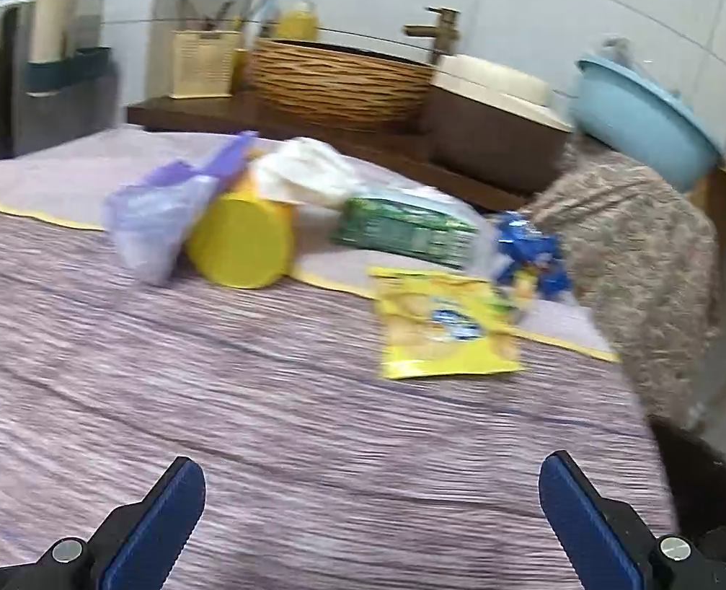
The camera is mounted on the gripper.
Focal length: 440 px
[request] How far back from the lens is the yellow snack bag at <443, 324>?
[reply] ~30.0 cm
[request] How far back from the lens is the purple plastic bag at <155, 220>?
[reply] ~25.8 cm
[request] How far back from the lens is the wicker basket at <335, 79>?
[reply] ~68.7 cm
